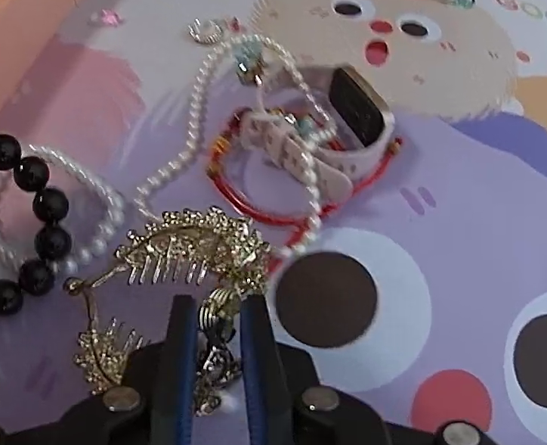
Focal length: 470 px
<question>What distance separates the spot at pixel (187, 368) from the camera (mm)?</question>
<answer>85 millimetres</answer>
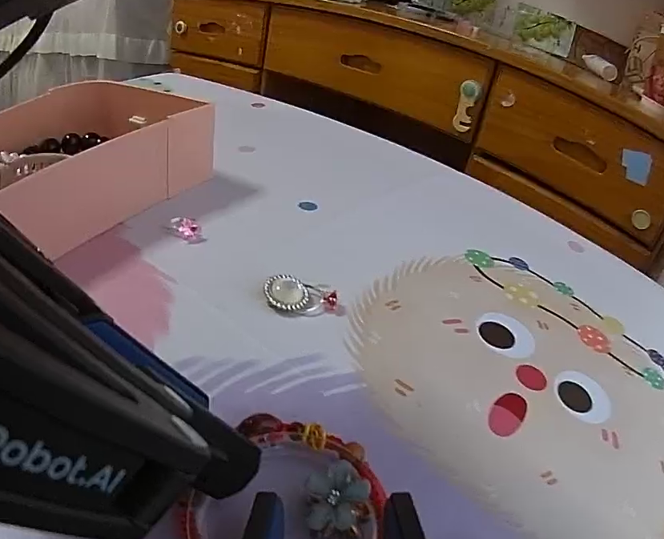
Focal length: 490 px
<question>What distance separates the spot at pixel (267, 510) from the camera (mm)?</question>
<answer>100 millimetres</answer>
